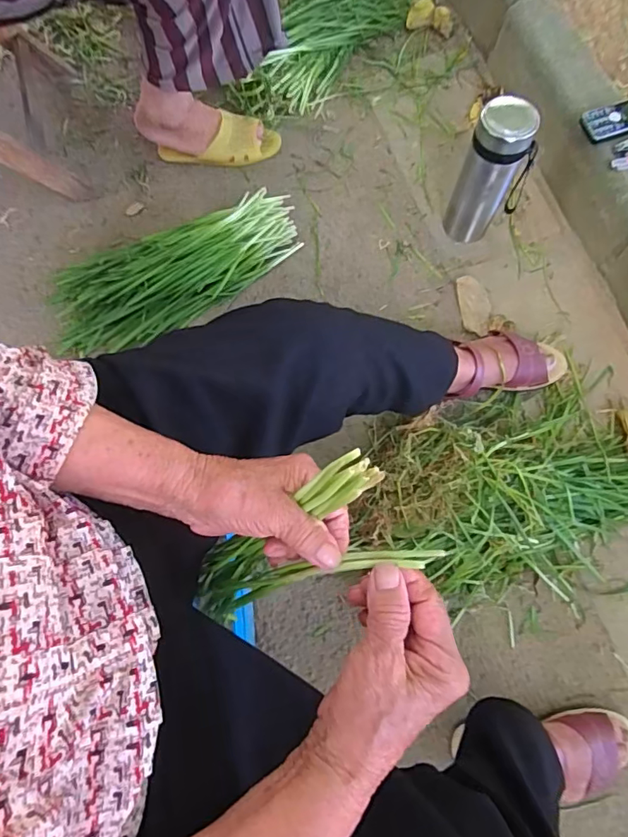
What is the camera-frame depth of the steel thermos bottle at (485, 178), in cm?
83.2
